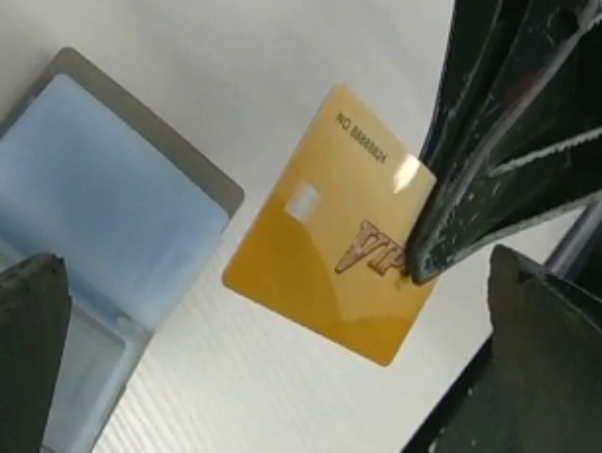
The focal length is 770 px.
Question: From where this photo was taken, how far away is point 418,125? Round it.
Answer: 48 cm

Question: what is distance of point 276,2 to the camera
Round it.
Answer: 43 cm

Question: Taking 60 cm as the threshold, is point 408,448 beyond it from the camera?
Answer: no

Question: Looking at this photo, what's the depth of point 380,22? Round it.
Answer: 48 cm

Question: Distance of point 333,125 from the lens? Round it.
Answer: 18 cm

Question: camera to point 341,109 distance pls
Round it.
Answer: 18 cm

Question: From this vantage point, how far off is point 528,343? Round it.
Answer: 13 cm

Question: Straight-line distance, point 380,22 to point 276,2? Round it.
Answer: 8 cm

